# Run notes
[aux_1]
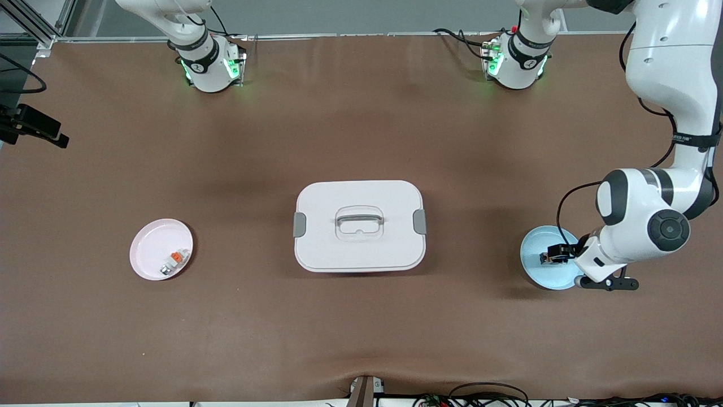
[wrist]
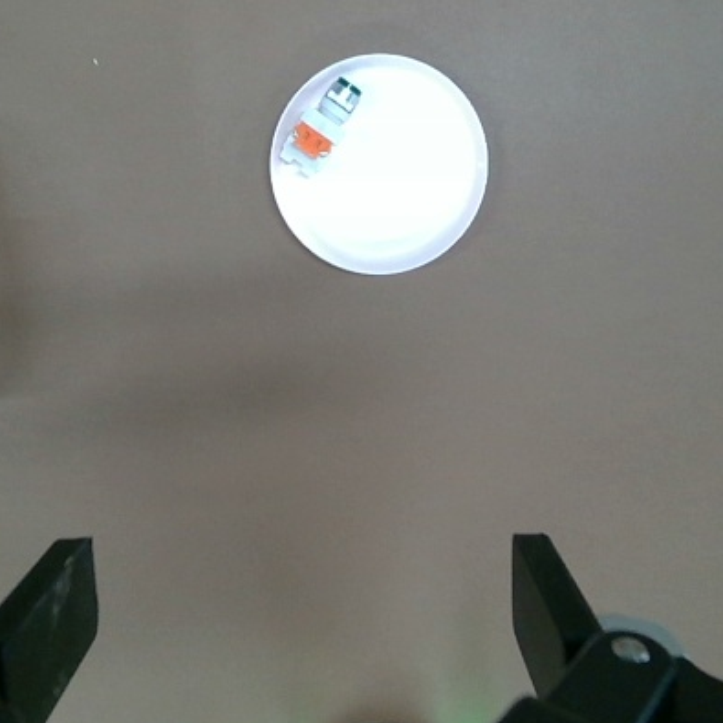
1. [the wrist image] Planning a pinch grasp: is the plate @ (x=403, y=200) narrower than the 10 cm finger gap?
no
